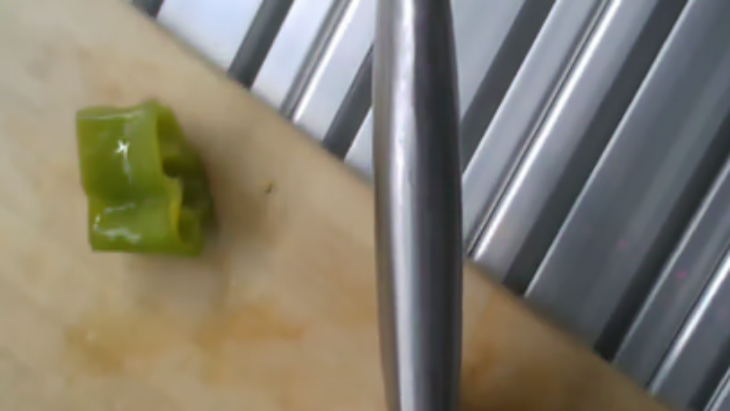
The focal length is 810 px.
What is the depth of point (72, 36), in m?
0.263
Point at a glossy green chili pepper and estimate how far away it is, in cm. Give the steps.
Position in the image: (142, 173)
Edge pixels: (136, 106), (153, 252)
Apparent span = √((153 − 136)² + (252 − 106)²) = 147 px
True span ≈ 4.4 cm
Depth = focal length × true span / apparent span = 810 × 4.4 / 147 = 24.2 cm
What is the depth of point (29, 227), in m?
0.270
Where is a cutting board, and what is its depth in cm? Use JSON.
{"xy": [103, 390], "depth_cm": 27.5}
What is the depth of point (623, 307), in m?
0.288
